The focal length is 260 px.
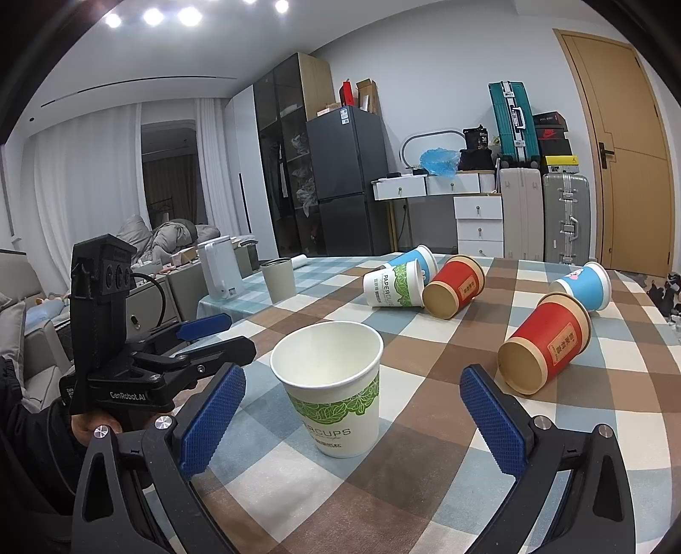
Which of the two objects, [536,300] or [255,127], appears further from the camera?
[255,127]

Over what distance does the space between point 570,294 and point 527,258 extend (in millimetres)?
1622

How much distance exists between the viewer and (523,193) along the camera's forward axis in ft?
4.52

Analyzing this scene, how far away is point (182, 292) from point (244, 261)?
1.305 feet

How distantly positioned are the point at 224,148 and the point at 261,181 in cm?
91.1

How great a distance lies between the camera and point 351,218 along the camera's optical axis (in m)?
2.27

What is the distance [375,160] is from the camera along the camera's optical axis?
2212 mm

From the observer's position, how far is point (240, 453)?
0.17m

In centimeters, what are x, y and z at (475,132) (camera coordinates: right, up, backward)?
(88.5, 116.2, -145.5)

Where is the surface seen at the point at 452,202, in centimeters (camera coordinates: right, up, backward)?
(89.7, 82.3, -211.1)

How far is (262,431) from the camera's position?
0.626 feet

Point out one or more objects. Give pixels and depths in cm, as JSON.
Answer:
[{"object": "checked tablecloth", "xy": [426, 448], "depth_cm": 15.5}]

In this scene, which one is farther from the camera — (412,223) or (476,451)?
(412,223)

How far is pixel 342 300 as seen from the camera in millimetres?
465

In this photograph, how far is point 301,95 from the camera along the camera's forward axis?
7.055ft

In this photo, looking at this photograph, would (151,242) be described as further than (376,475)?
Yes

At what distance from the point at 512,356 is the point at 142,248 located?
6.943 ft

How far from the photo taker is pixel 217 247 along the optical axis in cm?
82.2
